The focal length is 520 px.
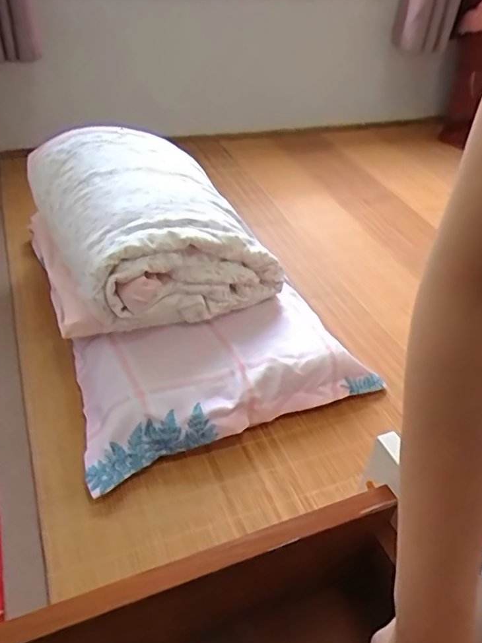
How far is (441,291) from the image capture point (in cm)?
27.0

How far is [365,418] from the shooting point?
845 mm

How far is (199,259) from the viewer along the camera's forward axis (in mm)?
826

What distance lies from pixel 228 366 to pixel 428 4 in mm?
1617

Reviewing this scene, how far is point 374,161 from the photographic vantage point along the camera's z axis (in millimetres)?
1837

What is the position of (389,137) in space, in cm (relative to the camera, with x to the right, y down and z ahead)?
(55.1, -67.8, 195.8)

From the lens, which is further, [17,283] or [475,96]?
[475,96]

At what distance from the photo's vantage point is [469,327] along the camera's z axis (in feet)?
0.881

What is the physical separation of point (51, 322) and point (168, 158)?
41.5 centimetres

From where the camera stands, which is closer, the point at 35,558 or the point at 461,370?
the point at 461,370

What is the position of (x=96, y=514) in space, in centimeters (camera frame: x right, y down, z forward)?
(-19.3, 25.8, 67.8)

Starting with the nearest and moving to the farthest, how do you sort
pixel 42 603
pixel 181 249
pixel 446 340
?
pixel 446 340 → pixel 42 603 → pixel 181 249

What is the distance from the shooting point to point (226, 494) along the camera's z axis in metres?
0.712

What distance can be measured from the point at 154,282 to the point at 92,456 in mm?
268

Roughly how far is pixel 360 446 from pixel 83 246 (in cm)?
53.8

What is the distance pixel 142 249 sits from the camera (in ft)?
2.527

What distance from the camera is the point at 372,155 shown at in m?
1.860

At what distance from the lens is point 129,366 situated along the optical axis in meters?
0.793

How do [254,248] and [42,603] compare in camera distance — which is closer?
[42,603]

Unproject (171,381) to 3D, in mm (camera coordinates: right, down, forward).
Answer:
(-105, 91, 777)

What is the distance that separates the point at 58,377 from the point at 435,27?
5.728ft

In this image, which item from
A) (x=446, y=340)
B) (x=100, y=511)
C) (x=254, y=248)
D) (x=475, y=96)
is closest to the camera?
(x=446, y=340)

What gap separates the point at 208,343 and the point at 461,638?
62.6cm
